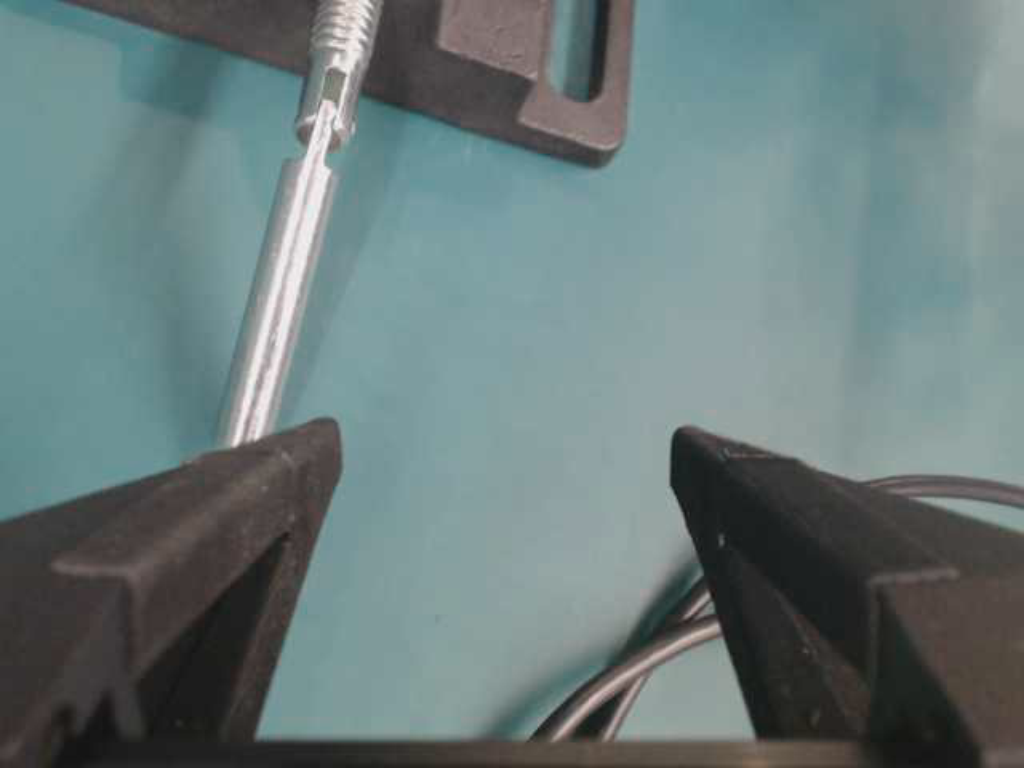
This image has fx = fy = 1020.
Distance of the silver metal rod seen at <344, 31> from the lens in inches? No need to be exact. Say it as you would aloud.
Eight inches
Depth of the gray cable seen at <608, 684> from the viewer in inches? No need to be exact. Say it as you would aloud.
Eight inches
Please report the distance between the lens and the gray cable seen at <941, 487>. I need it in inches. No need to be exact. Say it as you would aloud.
Ten inches
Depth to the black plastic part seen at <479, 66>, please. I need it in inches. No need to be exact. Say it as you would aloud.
Ten inches
